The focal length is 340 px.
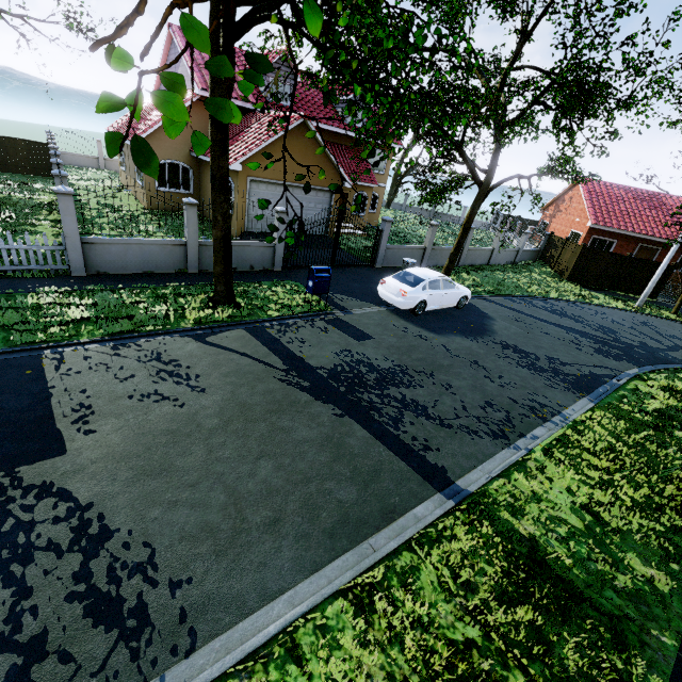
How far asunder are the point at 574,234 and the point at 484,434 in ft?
96.6

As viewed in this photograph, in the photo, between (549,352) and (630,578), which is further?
(549,352)

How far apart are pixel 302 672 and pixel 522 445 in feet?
19.3

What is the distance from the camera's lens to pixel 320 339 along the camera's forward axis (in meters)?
9.90

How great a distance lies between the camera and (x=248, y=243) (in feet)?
43.4

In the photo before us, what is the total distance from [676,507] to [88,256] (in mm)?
15553

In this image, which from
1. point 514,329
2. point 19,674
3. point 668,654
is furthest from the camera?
point 514,329

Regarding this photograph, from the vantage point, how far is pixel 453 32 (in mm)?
13531

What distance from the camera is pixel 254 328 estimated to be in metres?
9.79

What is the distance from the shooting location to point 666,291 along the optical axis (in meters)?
25.8

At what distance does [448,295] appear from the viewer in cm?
1359

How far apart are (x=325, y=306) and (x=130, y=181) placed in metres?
19.6

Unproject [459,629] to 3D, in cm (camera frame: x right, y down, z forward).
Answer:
(140, 339, 402)

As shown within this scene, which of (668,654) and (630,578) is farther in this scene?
(630,578)

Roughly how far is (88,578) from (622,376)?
14.7 meters

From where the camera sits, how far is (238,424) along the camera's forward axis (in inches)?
249

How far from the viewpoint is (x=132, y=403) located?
6.32 metres

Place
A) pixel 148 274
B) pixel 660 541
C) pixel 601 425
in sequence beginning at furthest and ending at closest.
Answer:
pixel 148 274
pixel 601 425
pixel 660 541

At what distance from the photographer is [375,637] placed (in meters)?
3.73

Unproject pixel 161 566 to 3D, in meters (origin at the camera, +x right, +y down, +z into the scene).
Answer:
(-2.15, 2.69, 4.07)

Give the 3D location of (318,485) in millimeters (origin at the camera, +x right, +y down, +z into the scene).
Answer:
(-368, 2321, 5480)

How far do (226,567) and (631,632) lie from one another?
513 centimetres

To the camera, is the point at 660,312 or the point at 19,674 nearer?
the point at 19,674
